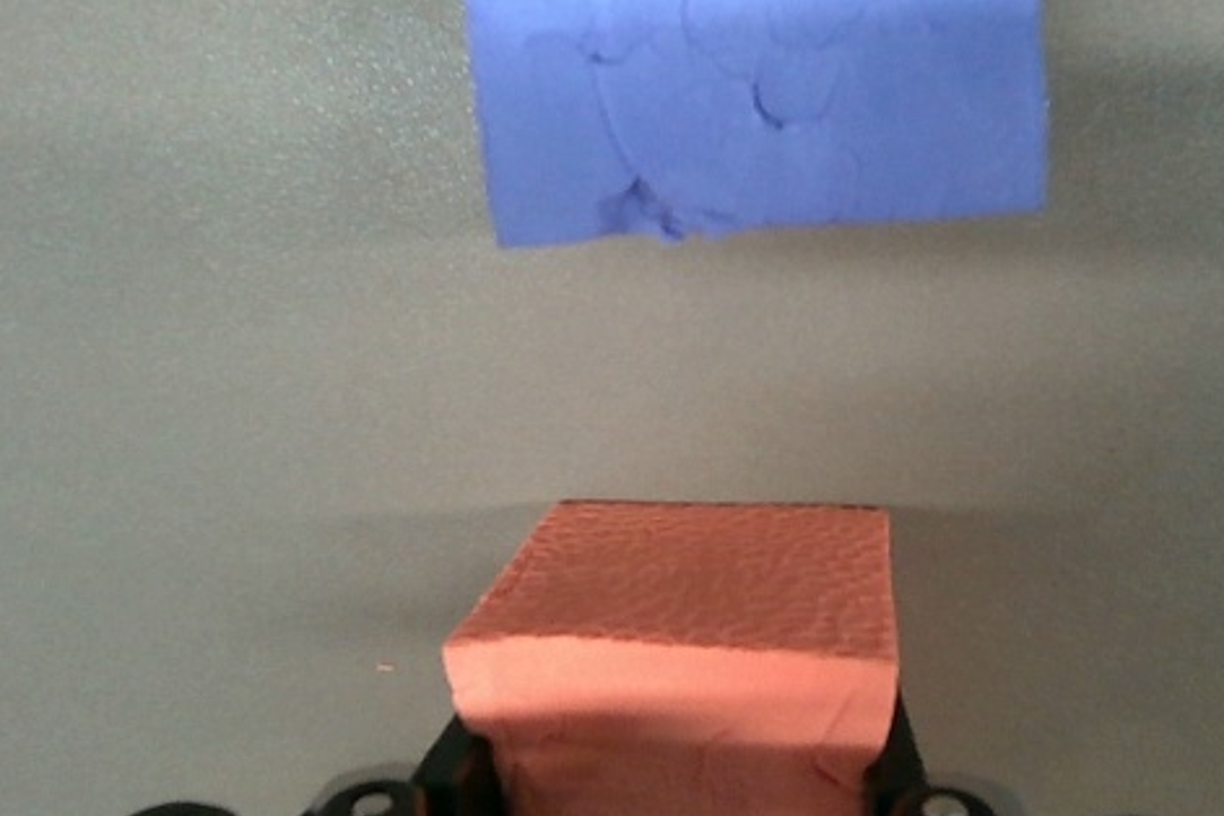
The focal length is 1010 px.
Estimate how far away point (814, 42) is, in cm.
10.5
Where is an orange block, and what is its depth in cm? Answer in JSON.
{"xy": [676, 671], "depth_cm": 12.8}
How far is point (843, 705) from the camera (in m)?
0.128
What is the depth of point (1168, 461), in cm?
17.5
